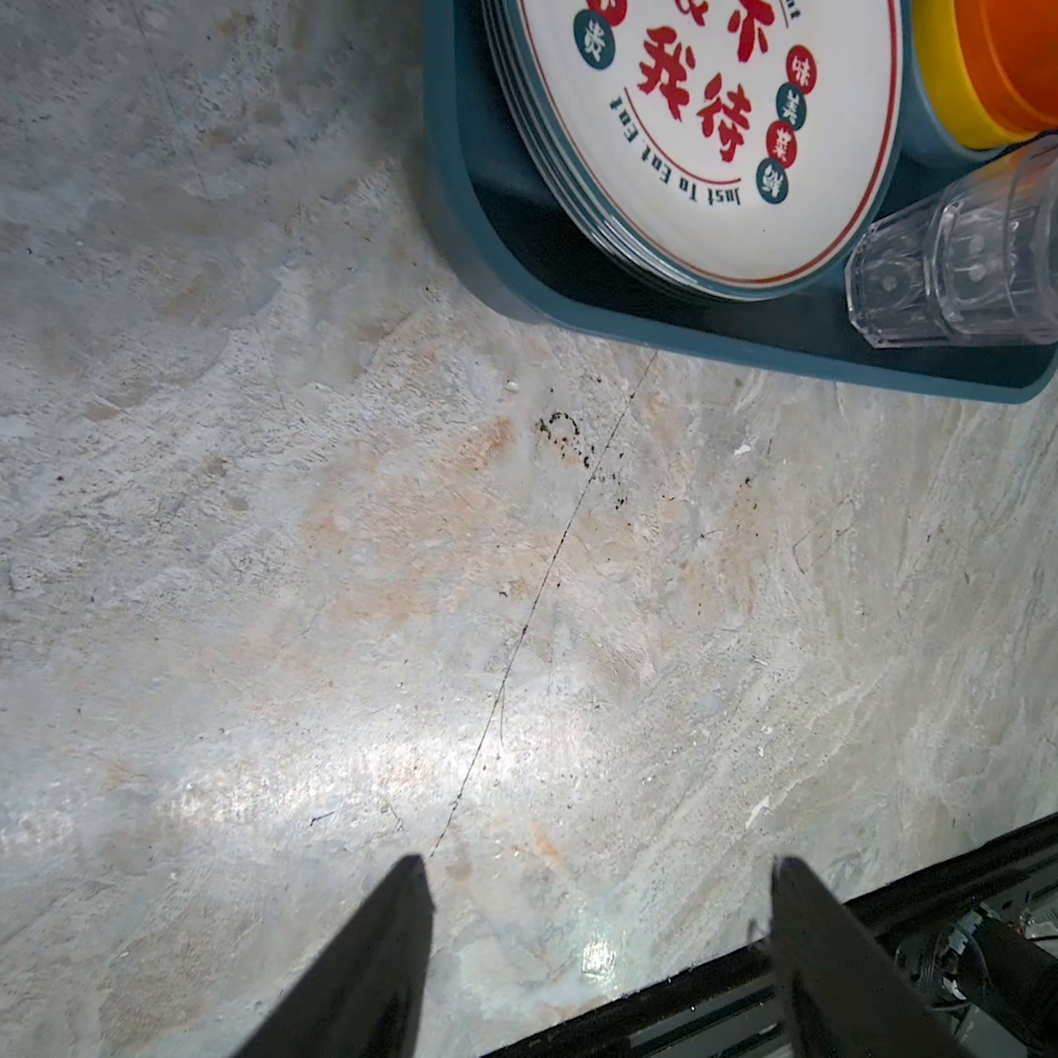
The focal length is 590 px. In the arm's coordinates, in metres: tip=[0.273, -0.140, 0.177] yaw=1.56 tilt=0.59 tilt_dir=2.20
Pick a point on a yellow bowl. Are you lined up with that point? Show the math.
Yellow bowl: pixel (956, 100)
Spot straight below the gripper: (392, 628)
Error right in the picture ~ 0.251 m
Error up in the picture ~ 0.221 m
Picture right, in the arm's axes = (cos(yaw), sin(yaw)) = (cos(1.56), sin(1.56)) = (0.011, 1.000)
Picture up, in the arm's axes = (-sin(yaw), cos(yaw)) = (-1.000, 0.011)
Move = error right * picture right + error up * picture up = 0.251 * (0.011, 1.000) + 0.221 * (-1.000, 0.011) = (-0.218, 0.253) m
Target = tip + move = (0.273, -0.140) + (-0.218, 0.253) = (0.055, 0.113) m
Distance to move = sqrt((-0.218)**2 + 0.253**2) = 0.334 m
Lined up (within 0.02 m)? 0.334 >= 0.02, so no
